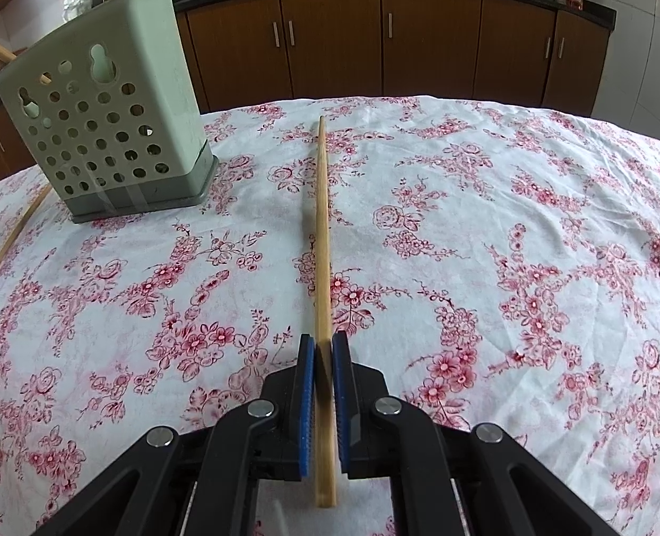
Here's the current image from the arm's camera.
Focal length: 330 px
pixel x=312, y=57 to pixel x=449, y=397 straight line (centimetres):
129
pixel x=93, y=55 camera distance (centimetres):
11
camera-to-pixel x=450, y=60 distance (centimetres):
106
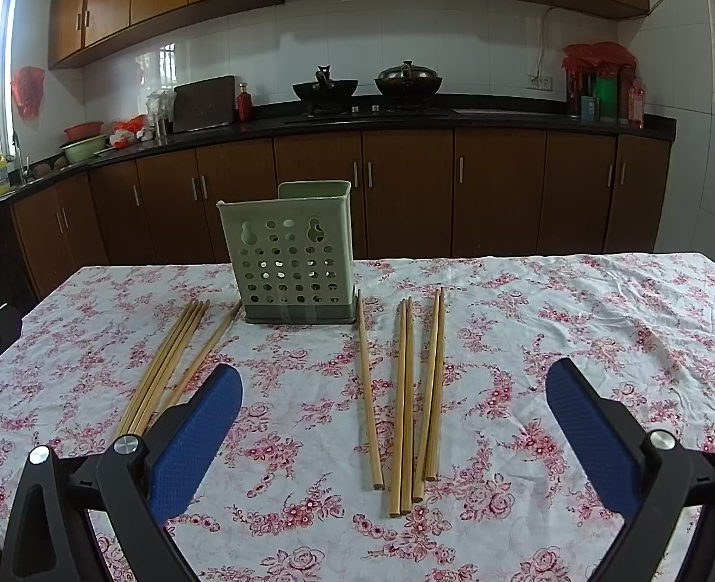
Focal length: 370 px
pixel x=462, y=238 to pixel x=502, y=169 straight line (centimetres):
35
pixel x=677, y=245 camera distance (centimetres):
126
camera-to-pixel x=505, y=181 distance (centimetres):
139
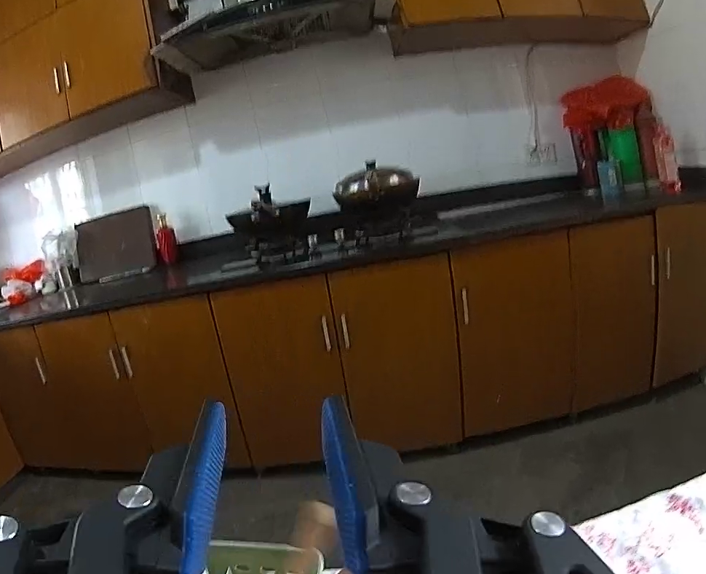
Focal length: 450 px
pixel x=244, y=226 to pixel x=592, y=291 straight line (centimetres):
119
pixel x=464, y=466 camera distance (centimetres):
138
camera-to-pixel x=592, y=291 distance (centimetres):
133
